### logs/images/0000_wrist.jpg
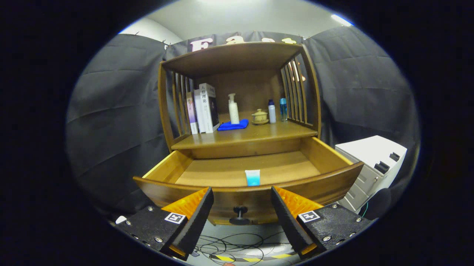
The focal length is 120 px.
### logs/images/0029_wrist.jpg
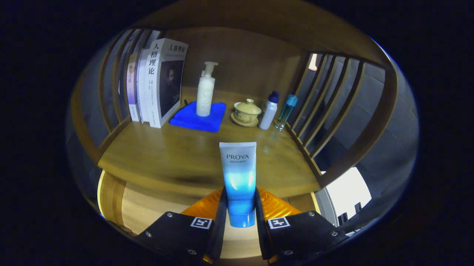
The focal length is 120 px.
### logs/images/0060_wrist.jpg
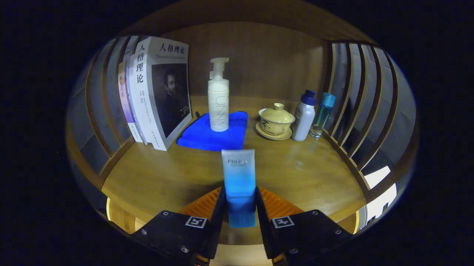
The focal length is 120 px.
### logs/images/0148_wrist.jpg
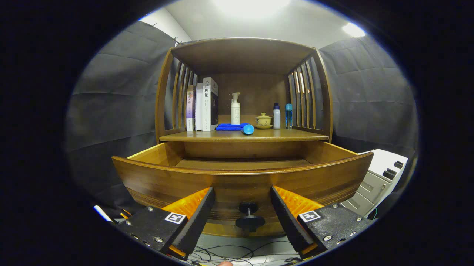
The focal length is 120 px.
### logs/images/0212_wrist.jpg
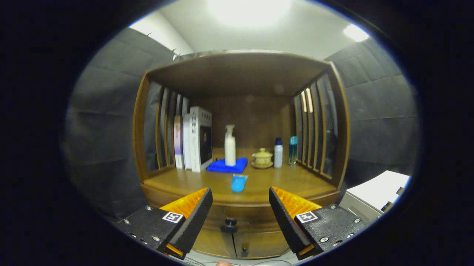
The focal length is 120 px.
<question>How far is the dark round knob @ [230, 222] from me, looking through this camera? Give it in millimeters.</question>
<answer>205 millimeters</answer>
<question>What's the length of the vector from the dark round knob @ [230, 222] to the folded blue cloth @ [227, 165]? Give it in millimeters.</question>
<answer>251 millimeters</answer>
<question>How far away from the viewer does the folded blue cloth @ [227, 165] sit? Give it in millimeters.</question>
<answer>434 millimeters</answer>
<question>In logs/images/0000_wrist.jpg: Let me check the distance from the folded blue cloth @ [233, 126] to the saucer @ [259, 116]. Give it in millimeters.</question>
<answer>138 millimeters</answer>
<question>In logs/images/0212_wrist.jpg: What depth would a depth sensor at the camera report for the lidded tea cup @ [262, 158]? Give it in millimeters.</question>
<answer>444 millimeters</answer>
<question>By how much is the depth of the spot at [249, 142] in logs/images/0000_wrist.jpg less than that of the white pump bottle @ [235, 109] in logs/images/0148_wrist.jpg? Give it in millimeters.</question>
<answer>157 millimeters</answer>
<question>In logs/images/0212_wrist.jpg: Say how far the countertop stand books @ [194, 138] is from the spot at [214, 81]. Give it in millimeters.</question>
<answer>239 millimeters</answer>
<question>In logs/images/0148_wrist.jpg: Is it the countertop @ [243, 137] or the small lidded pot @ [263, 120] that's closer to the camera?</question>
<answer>The countertop</answer>
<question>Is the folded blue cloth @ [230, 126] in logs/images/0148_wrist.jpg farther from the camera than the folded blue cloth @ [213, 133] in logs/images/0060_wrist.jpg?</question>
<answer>Yes</answer>
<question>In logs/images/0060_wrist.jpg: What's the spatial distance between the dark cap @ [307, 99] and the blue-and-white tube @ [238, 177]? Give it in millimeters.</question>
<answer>216 millimeters</answer>
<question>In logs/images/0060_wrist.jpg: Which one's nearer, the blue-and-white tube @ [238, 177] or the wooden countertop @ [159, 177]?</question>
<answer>The blue-and-white tube</answer>
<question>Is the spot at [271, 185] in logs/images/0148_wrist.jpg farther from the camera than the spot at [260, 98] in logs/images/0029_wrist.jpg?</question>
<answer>No</answer>
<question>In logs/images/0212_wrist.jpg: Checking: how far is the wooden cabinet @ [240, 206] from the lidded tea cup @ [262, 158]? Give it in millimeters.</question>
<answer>258 millimeters</answer>
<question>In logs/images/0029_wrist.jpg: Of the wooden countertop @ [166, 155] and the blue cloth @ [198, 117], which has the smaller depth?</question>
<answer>The wooden countertop</answer>
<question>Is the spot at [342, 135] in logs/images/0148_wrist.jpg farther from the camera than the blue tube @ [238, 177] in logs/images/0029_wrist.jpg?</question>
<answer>Yes</answer>
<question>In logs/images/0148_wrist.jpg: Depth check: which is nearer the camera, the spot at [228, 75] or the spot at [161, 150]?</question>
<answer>The spot at [161, 150]</answer>
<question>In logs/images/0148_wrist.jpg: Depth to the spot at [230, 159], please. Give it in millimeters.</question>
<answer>458 millimeters</answer>
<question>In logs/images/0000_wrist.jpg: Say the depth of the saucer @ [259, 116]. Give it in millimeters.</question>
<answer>578 millimeters</answer>
